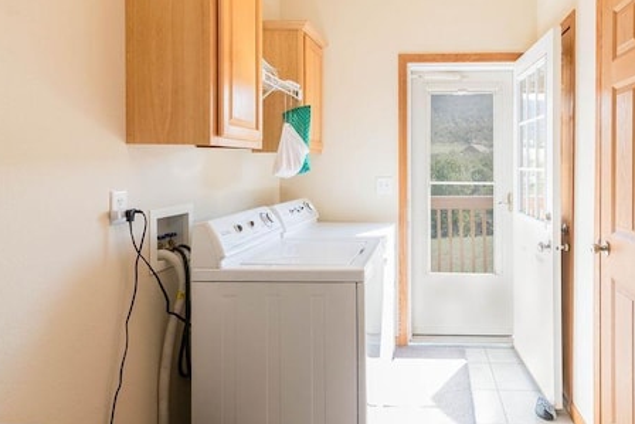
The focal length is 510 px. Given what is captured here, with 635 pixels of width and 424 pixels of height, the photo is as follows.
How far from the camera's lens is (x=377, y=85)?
332 centimetres

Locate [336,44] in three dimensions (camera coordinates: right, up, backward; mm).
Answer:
(130, 1113, -3355)

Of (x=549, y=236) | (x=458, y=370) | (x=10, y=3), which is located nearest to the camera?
(x=10, y=3)

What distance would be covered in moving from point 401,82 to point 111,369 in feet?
7.83

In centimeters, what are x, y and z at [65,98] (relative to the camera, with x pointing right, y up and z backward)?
(-69, 31, -147)

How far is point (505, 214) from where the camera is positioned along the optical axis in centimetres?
349

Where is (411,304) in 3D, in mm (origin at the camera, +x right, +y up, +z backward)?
(679, -656, -3655)

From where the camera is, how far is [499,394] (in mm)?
2745

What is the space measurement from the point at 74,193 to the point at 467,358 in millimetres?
2583

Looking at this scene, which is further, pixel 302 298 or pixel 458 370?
pixel 458 370

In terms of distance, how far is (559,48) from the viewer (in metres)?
2.30

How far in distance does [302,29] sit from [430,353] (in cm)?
217

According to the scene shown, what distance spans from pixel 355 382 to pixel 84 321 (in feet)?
2.83

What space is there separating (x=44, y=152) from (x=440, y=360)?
2.57 meters

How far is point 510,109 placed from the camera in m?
3.39

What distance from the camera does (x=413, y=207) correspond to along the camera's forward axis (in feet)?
11.7

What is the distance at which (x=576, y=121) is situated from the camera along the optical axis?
230 centimetres

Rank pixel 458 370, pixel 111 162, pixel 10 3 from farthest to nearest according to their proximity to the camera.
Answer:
pixel 458 370, pixel 111 162, pixel 10 3

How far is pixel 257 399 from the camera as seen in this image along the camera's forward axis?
186 cm

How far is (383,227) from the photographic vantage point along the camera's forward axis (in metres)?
3.09

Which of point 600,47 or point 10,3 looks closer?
point 10,3

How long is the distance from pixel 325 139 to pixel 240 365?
6.21ft
